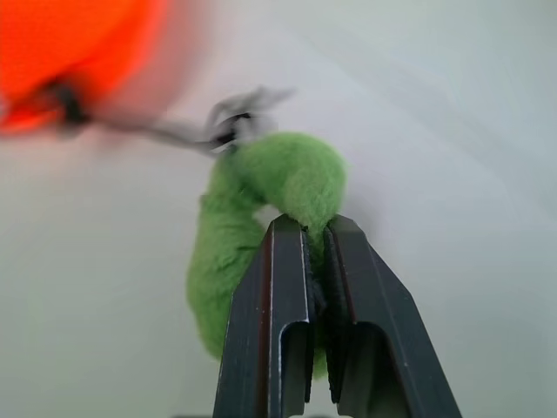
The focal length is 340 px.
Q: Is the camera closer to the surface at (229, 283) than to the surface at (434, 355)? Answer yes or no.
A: no
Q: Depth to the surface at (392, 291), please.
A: 6.4 centimeters
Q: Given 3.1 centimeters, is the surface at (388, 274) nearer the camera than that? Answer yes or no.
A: no
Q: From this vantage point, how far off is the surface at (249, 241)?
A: 9.1 centimeters
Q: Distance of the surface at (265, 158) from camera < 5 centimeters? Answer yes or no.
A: no
